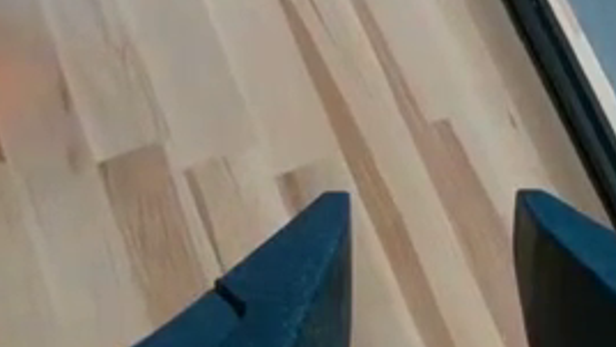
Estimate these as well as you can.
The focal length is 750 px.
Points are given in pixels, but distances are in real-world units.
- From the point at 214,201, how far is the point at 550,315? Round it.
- 0.36 metres
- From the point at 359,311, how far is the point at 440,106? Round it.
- 0.13 metres
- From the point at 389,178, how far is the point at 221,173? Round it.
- 0.10 metres
